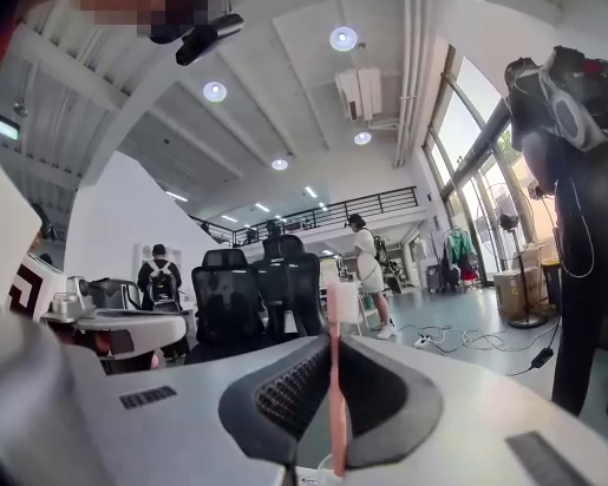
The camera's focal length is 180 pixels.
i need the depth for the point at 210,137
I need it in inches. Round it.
~228 inches
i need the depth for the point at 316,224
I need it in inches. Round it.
~279 inches
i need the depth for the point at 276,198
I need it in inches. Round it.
~305 inches
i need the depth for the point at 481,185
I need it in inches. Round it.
~95 inches
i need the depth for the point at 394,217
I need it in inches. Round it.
~225 inches
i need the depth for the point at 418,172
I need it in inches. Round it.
~196 inches
